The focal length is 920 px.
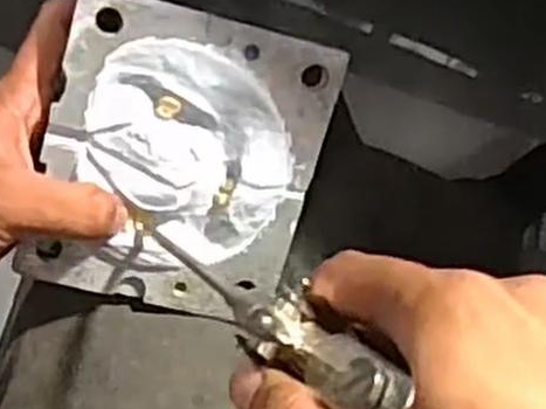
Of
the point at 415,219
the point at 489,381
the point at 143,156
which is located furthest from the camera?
the point at 415,219

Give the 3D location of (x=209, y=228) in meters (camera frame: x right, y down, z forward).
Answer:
(-0.027, 0.010, 0.396)

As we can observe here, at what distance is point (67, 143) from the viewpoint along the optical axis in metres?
0.37

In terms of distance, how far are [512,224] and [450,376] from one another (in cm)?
68.6

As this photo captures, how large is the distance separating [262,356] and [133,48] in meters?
0.16

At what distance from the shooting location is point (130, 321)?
397 millimetres

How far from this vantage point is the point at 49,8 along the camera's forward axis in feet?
1.24

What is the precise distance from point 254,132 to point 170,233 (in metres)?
0.06

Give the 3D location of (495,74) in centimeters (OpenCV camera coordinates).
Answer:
(26.1, -15.6, 113.3)

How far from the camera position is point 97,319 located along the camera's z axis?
0.40 m

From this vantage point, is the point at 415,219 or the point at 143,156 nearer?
the point at 143,156

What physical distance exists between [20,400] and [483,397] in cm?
24.6

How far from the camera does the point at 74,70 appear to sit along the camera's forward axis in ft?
1.18

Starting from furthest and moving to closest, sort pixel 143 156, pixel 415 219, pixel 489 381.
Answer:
pixel 415 219 > pixel 143 156 > pixel 489 381

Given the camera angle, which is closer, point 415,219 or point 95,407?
point 95,407

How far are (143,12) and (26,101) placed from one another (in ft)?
0.20

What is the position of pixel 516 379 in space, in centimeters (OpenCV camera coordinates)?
(5.1, 3.7, 20.5)

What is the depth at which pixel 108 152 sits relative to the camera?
1.222 ft

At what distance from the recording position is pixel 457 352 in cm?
20.8

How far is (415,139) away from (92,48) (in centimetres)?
65.8

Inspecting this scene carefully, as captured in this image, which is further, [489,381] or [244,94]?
[244,94]

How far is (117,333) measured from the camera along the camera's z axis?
0.40 meters

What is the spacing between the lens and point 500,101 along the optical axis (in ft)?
3.72
